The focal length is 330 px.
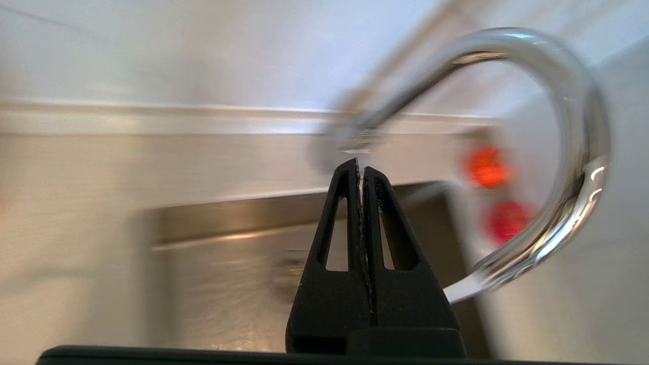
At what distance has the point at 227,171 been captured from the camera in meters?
0.426

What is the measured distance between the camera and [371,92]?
0.470 m

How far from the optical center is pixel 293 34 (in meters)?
0.358

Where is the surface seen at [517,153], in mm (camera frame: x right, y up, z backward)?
(396, 70, -692)

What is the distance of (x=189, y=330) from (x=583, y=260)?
64.8cm

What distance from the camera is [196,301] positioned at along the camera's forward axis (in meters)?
0.360

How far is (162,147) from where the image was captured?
0.401 m

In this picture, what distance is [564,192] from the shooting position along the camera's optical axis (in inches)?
9.26

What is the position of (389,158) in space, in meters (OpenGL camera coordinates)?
(0.105, 0.049, -0.566)

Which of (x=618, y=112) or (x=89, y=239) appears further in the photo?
(x=618, y=112)

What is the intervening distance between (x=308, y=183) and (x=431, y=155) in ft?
0.878

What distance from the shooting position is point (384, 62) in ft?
1.397

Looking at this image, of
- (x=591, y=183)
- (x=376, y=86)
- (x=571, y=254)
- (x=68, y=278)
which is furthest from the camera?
(x=571, y=254)

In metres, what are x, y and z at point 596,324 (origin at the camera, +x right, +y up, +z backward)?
(0.466, -0.239, -0.578)

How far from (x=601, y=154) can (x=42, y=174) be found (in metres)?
0.488

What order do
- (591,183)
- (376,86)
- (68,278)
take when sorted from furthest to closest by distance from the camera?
(376,86)
(68,278)
(591,183)

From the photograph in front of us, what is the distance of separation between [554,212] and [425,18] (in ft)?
0.832

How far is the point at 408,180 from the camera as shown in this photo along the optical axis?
0.568m

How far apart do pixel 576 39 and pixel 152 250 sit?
62.4 centimetres

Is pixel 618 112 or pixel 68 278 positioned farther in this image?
pixel 618 112

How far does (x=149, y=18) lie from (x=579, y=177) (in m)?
0.372

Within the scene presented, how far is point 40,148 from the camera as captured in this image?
344 millimetres

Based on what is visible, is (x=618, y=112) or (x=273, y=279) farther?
(x=618, y=112)
